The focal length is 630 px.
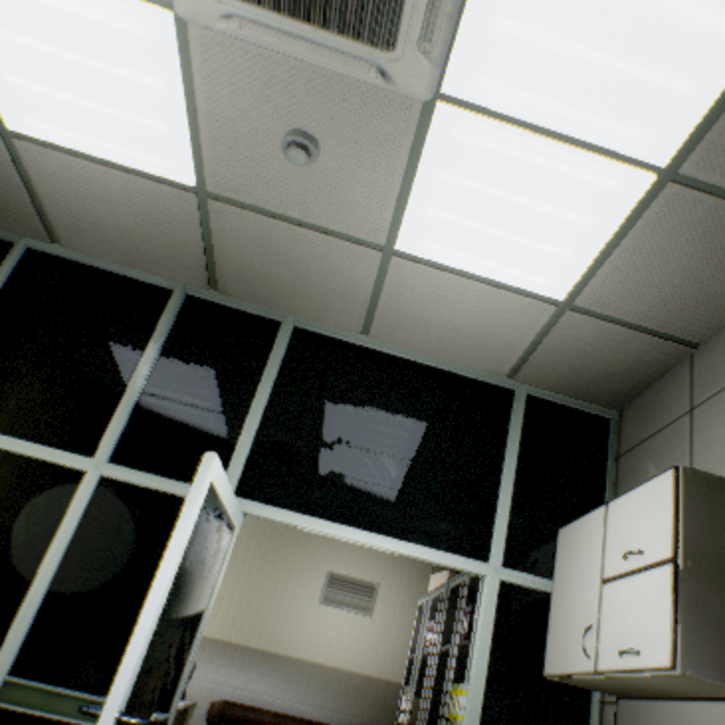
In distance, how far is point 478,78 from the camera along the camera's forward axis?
238 centimetres

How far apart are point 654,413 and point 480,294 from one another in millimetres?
1315

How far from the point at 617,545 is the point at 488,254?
1541mm

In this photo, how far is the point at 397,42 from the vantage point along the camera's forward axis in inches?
89.7

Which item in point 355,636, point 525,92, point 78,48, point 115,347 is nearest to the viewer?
point 525,92

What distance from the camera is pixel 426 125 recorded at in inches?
104

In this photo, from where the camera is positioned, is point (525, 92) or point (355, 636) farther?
point (355, 636)

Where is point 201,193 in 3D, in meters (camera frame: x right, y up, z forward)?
(-0.82, 0.87, 3.41)

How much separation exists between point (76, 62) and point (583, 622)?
3.39 m

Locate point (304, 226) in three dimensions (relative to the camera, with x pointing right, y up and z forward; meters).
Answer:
(-0.29, 0.71, 3.41)

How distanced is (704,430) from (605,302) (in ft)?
2.74

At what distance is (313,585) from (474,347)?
5.70 m

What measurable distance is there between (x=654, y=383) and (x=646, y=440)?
0.38 meters

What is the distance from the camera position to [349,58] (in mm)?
2388

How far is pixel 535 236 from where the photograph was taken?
2999 millimetres

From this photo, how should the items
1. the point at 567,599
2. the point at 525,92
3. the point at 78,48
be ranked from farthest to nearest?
the point at 567,599, the point at 78,48, the point at 525,92

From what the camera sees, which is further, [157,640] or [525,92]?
[157,640]

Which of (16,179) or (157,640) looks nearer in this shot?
(157,640)

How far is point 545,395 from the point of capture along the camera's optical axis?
418cm

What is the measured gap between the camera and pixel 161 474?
366 cm

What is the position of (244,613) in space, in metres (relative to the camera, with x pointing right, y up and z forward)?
(-1.49, -3.26, 8.30)

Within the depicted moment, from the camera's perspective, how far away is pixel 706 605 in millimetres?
2242

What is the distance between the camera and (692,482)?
97.2 inches
